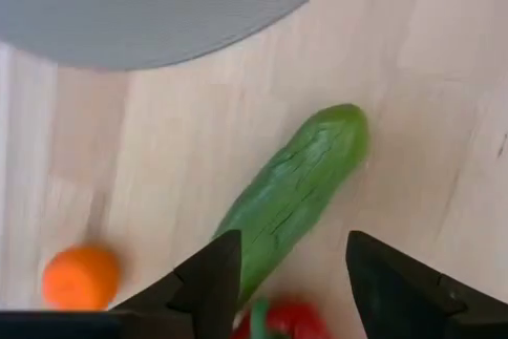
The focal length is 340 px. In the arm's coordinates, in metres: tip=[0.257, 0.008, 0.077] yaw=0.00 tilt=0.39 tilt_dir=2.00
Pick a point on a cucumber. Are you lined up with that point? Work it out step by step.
Cucumber: at (297, 194)
Spot straight below the gripper: (301, 234)
Gap right in the picture ≈ -0.001 m
Gap up in the picture ≈ 0.018 m
Picture right, in the arm's axes = (cos(yaw), sin(yaw)) = (cos(0.00), sin(0.00)) = (1.000, 0.000)
Picture up, in the arm's axes = (-sin(yaw), cos(yaw)) = (0.000, 1.000)
Move = gap right × picture right + gap up × picture up = -0.001 × (1.000, 0.000) + 0.018 × (0.000, 1.000) = (-0.001, 0.018) m
Goal = tip + move = (0.257, 0.008) + (-0.001, 0.018) = (0.256, 0.026) m
Length of the move = √((-0.001)² + 0.018²) = 0.018 m
Lined up (within 0.02 m)? 0.018 < 0.02, so yes
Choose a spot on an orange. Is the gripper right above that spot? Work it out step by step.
Orange: at (81, 275)
Spot straight below the gripper: (301, 234)
Gap right in the picture ≈ -0.123 m
Gap up in the picture ≈ -0.027 m
Picture right, in the arm's axes = (cos(yaw), sin(yaw)) = (cos(0.00), sin(0.00)) = (1.000, 0.000)
Picture up, in the arm's axes = (-sin(yaw), cos(yaw)) = (0.000, 1.000)
Move = gap right × picture right + gap up × picture up = -0.123 × (1.000, 0.000) + (-0.027) × (0.000, 1.000) = (-0.123, -0.027) m
Goal = tip + move = (0.257, 0.008) + (-0.123, -0.027) = (0.134, -0.019) m
Length of the move = √((-0.123)² + (-0.027)²) = 0.126 m
Lined up (within 0.02 m)? 0.126 ≥ 0.02, so no
